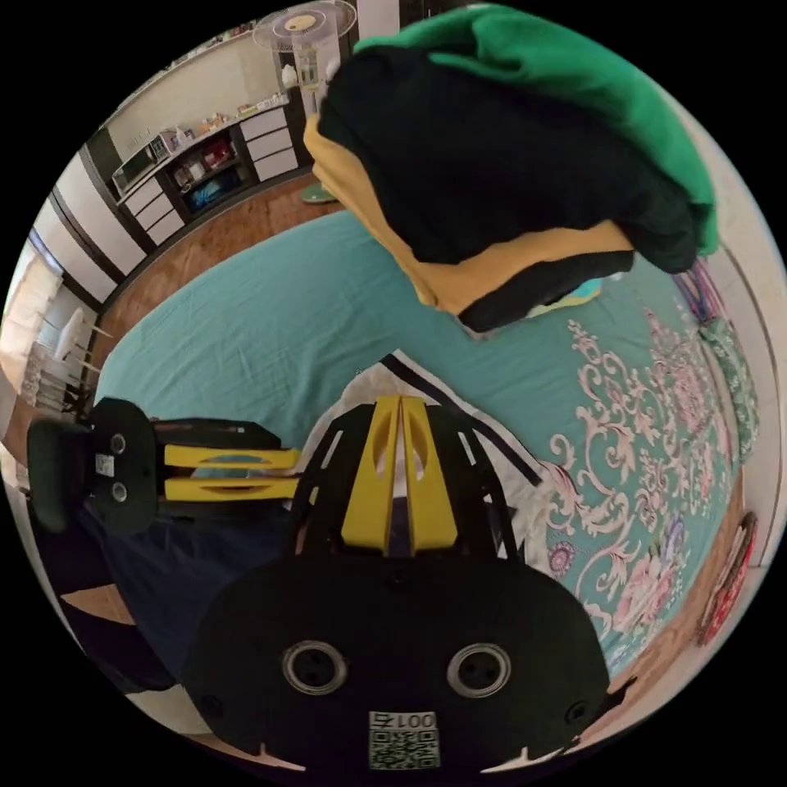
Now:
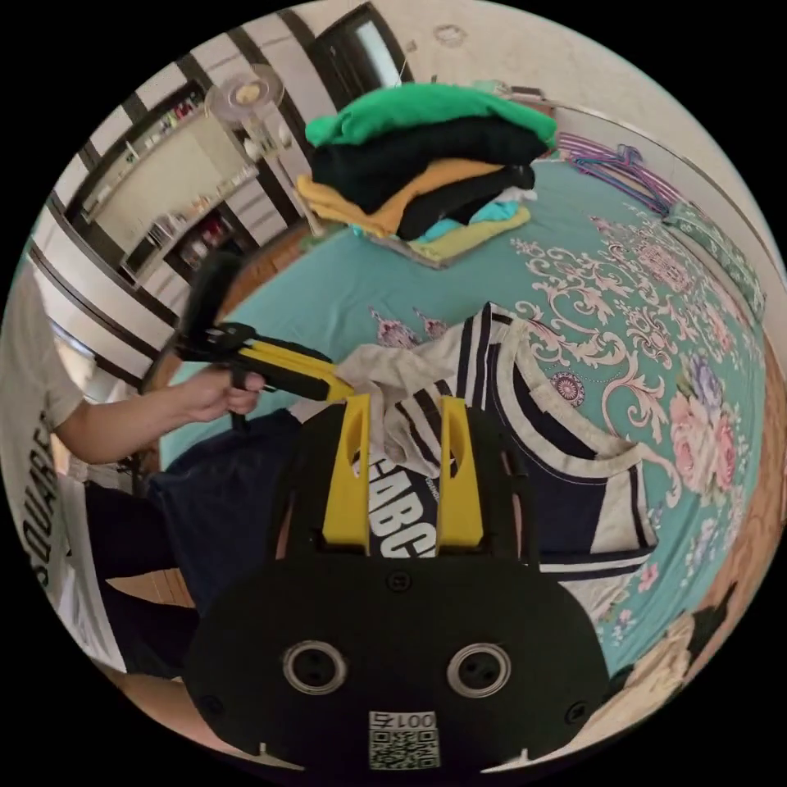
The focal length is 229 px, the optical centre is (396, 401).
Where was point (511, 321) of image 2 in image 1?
[540, 482]
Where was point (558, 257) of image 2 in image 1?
[611, 371]
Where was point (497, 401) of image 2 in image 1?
hidden
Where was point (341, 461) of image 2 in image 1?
moved
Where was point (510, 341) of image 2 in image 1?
[530, 507]
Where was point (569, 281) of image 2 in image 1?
[612, 414]
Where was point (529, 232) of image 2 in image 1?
[590, 316]
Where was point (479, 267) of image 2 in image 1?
[526, 356]
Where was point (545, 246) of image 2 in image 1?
[602, 347]
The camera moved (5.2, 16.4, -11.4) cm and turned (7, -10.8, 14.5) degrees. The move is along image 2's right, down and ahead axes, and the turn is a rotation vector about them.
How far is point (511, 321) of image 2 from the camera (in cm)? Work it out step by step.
In image 1: (540, 482)
Lens distortion: too large to triangulate
Depth ~ 26.8 cm
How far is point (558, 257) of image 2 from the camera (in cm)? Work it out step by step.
In image 1: (611, 371)
Lens distortion: too large to triangulate
Depth ~ 31.8 cm
